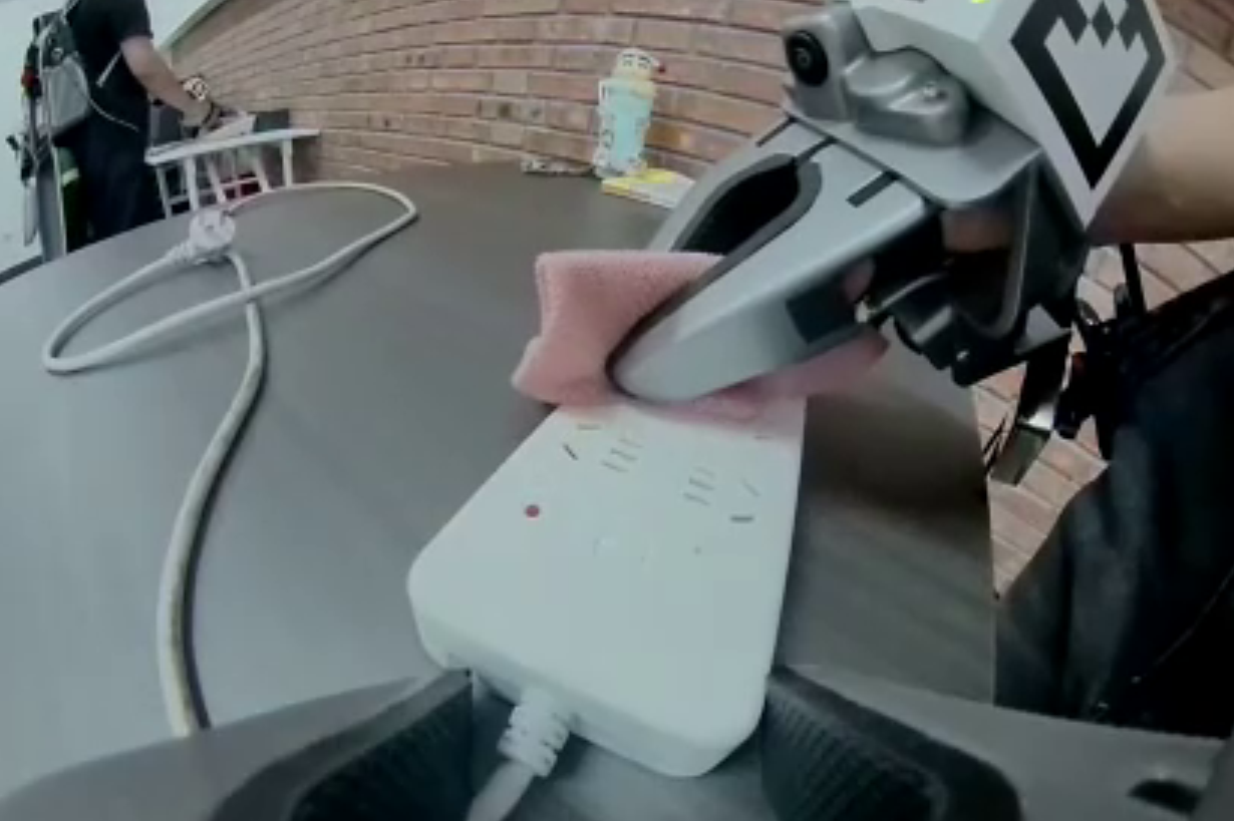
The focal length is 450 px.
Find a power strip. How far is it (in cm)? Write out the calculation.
Location: (606, 581)
Edge pixels: (426, 547), (781, 594)
Apparent span = √((781 - 426)² + (594 - 547)²) = 358 px
True span ≈ 8.7 cm
Depth = focal length × true span / apparent span = 450 × 8.7 / 358 = 10.9 cm
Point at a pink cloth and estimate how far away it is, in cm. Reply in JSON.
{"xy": [594, 296], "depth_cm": 12.9}
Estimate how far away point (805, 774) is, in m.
0.071
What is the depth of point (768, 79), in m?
0.604
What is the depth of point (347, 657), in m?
0.105
